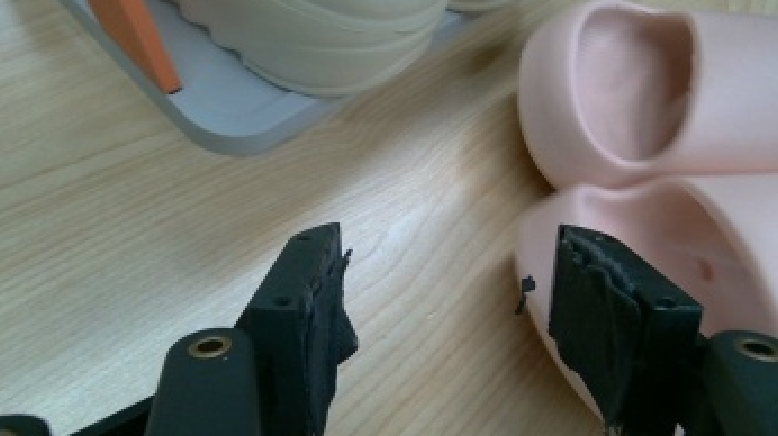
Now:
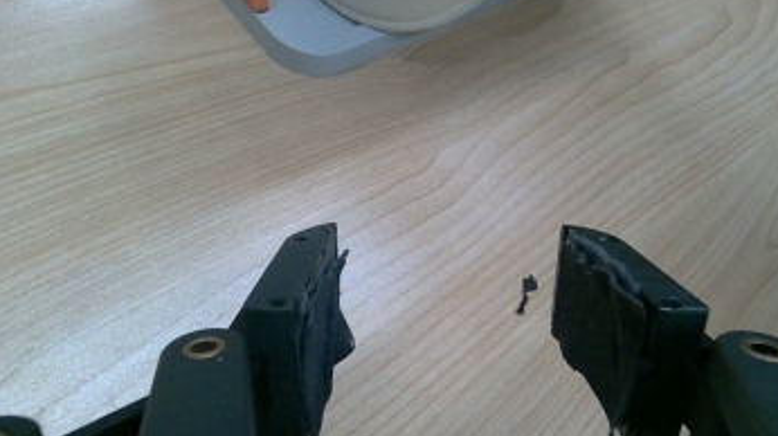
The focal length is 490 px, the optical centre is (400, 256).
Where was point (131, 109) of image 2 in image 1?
[28, 227]
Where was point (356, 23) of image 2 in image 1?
[286, 90]
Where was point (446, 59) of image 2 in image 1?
[392, 113]
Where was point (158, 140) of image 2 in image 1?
[62, 261]
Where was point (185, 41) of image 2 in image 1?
[90, 134]
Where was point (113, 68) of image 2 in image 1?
[4, 179]
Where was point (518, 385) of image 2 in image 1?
out of view
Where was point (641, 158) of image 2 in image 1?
hidden
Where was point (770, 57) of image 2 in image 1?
hidden
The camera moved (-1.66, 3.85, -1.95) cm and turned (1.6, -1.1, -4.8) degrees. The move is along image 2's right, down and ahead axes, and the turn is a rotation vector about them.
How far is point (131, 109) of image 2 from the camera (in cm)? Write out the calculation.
In image 1: (28, 227)
Lens distortion: small
Without the rotation = (28, 227) rotated by (-1.6, 1.1, 4.8) degrees = (46, 211)
Shift in y = 211 - 109 = 102 px
Pixels from centre = 211 - 256 = -45 px
Depth = (focal length × move down - pixels from centre × move ahead) / shift = (490 × 3.85 - (-45) × (-1.95)) / 102 = (1886.5 - 87.75) / 102 = 1798.75 / 102 = 17.6 cm
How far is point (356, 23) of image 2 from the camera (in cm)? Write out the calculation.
In image 1: (286, 90)
Lens distortion: small
Without the rotation = (286, 90) rotated by (-1.6, 1.1, 4.8) degrees = (310, 97)
Shift in y = 97 - 23 = 74 px
Pixels from centre = 97 - 256 = -159 px
Depth = (focal length × move down - pixels from centre × move ahead) / shift = (490 × 3.85 - (-159) × (-1.95)) / 74 = (1886.5 - 310.05) / 74 = 1576.45 / 74 = 21.3 cm
